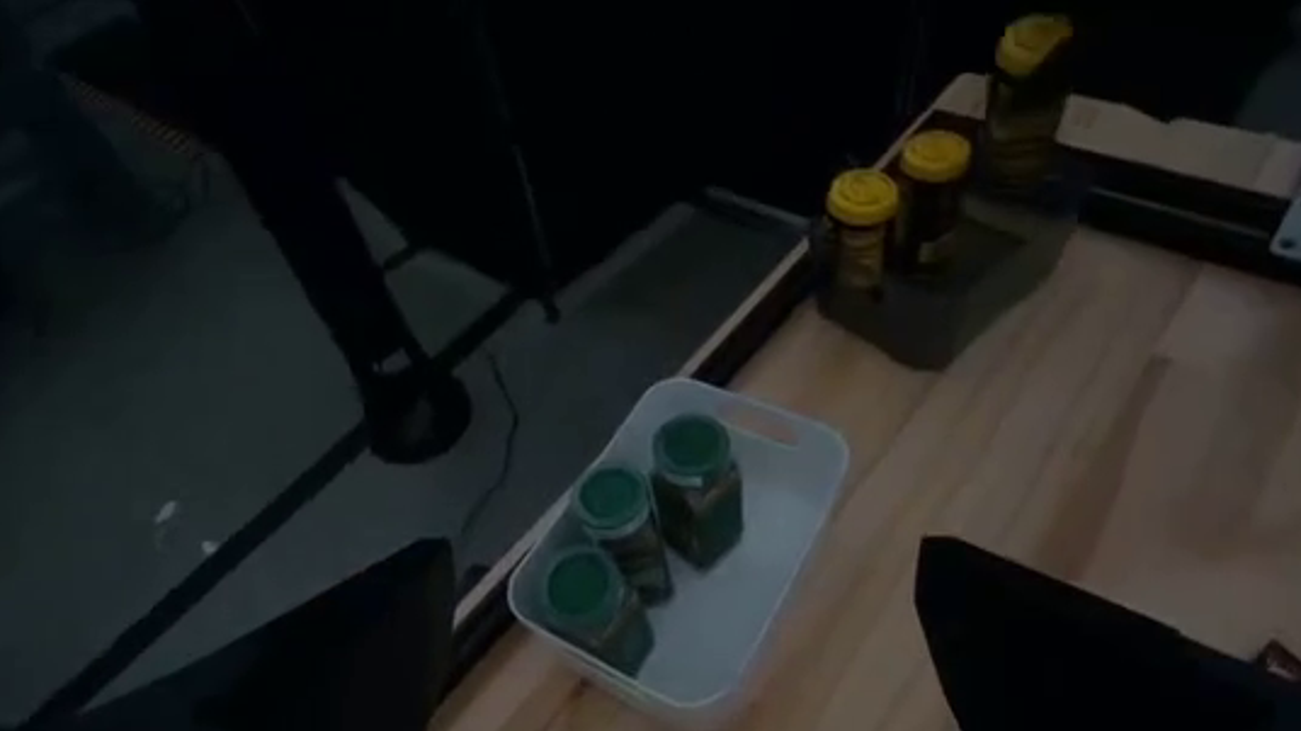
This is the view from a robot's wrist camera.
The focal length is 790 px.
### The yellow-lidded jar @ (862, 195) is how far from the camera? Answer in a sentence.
In this image, the depth of the yellow-lidded jar @ (862, 195) is roughly 22.0 in.

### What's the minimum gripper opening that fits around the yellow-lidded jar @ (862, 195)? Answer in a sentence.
Measured across, the yellow-lidded jar @ (862, 195) comes to 1.7 in.

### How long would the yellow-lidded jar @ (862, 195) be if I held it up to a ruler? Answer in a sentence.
In the real world, the longest dimension of the yellow-lidded jar @ (862, 195) is about 3.4 in.

